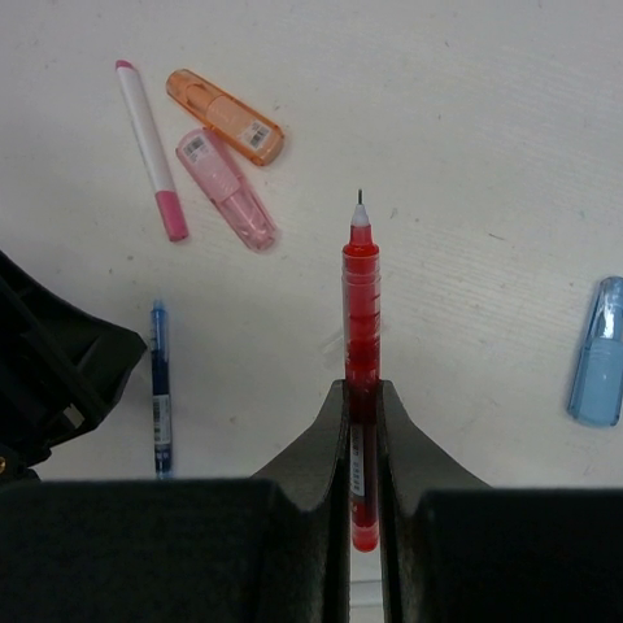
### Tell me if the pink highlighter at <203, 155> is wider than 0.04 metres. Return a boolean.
False

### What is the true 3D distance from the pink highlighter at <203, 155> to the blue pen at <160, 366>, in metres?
0.132 metres.

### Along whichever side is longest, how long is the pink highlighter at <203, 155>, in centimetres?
8.6 centimetres.

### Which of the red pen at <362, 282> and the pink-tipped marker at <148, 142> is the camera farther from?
The pink-tipped marker.

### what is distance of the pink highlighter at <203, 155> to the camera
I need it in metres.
0.310 metres.

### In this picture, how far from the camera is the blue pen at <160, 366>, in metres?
0.314 metres.

